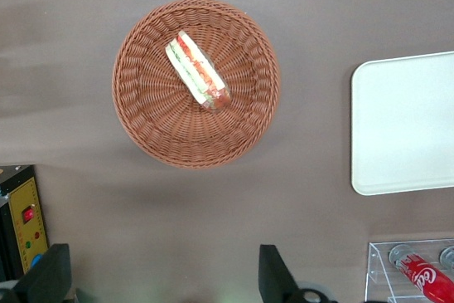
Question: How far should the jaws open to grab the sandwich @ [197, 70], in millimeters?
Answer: 52 mm

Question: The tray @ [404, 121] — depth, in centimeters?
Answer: 61.7 cm

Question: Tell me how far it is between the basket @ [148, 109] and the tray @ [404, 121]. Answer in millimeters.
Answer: 495 mm

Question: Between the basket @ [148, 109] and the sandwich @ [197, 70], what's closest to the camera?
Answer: the sandwich

